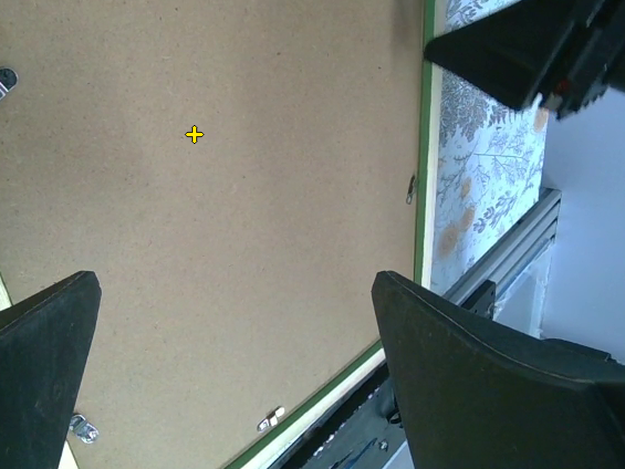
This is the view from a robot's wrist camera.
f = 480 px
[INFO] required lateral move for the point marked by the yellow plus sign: left
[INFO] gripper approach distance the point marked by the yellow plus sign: 10.3 centimetres
